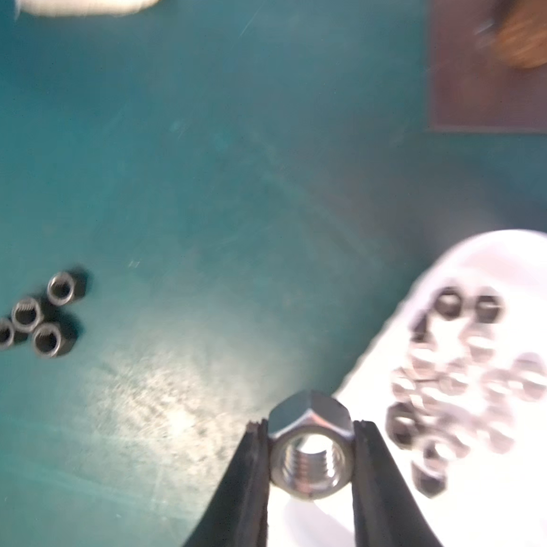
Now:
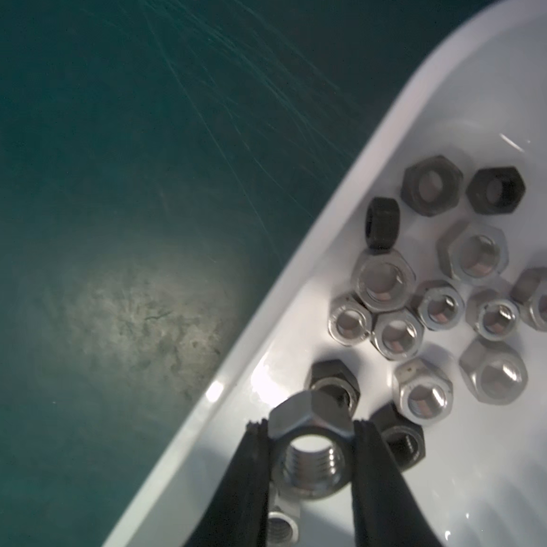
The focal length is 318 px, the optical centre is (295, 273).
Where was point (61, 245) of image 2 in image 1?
[220, 320]
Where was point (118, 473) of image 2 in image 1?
hidden
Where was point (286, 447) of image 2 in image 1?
on the gripper
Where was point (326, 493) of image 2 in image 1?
on the gripper
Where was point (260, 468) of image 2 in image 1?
on the gripper
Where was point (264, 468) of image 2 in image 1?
on the gripper
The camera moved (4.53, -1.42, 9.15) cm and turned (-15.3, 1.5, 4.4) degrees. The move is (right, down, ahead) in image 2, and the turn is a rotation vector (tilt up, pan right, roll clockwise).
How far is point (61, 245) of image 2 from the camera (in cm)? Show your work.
Match in image 1: (220, 320)
Lens distortion: small
With the camera's turn undone = (220, 320) rotated by (15.3, -1.5, -4.4) degrees = (212, 241)
Disparity in x = 212 − 61 = 151 px
Pixels from centre = 212 − 295 = -83 px
Depth = (focal length × move right − pixels from centre × move ahead) / disparity = (318 × 4.53 − (-83) × 9.15) / 151 = (1440.54 − (-759.45)) / 151 = 2199.99 / 151 = 14.6 cm
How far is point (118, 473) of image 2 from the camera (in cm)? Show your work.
Match in image 1: hidden, so can't triangulate
Estimated depth ≈ 16.5 cm
